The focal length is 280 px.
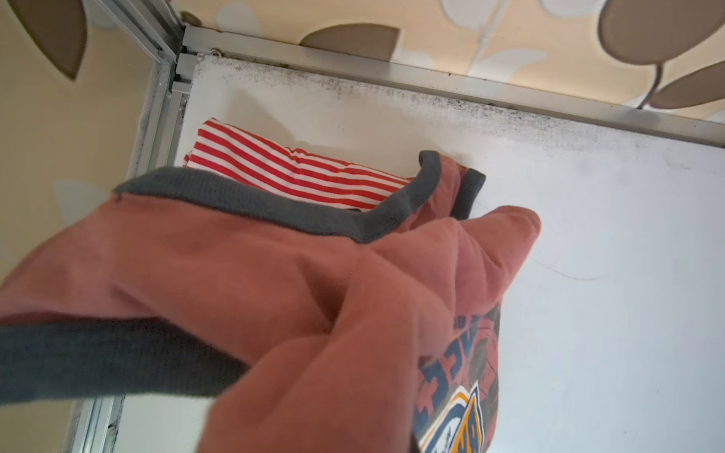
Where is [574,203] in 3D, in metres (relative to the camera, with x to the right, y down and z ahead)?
(0.207, -0.021, 0.272)

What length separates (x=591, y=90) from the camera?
0.941 ft

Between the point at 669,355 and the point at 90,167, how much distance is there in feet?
1.85

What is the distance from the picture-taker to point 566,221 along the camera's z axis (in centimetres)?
27.0

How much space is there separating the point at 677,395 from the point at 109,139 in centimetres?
58.3

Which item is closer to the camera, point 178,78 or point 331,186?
point 331,186

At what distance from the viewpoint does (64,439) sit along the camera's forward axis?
26.6 centimetres

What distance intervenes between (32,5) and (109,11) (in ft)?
0.20

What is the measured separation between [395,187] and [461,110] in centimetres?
10.6

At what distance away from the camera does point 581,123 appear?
281mm

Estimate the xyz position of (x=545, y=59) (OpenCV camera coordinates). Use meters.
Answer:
(0.170, -0.145, 0.259)

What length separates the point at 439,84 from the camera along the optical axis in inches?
11.43

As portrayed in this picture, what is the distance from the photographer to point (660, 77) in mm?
258

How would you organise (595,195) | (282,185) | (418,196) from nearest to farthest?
(418,196), (282,185), (595,195)

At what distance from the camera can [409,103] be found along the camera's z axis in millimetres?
274

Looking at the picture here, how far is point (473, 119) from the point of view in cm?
27.5

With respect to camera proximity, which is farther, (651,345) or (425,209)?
(651,345)

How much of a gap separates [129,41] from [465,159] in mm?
347

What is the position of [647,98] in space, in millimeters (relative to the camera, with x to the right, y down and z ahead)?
(290, -122, 284)

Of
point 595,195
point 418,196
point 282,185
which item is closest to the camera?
point 418,196

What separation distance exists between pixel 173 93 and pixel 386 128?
225 millimetres

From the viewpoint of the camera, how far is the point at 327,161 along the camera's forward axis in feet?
0.82
